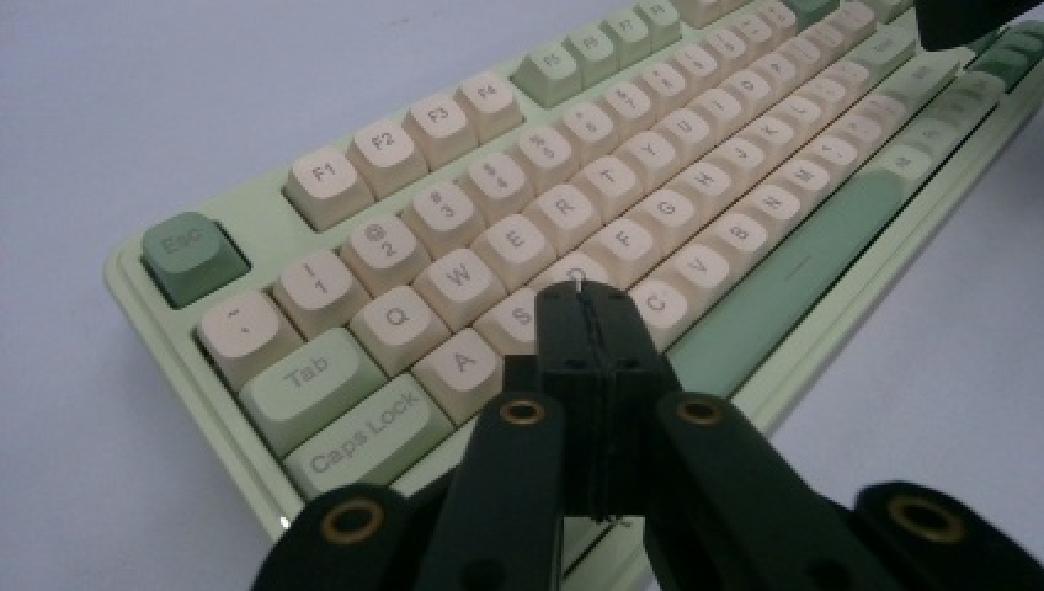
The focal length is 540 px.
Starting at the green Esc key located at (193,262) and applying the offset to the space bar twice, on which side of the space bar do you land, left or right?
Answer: right
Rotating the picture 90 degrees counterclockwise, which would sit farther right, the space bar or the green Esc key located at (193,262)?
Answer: the space bar
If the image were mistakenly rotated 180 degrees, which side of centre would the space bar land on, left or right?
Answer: left
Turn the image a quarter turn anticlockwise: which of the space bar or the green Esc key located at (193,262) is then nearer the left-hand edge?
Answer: the green Esc key
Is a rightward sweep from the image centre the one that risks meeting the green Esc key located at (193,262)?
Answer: no
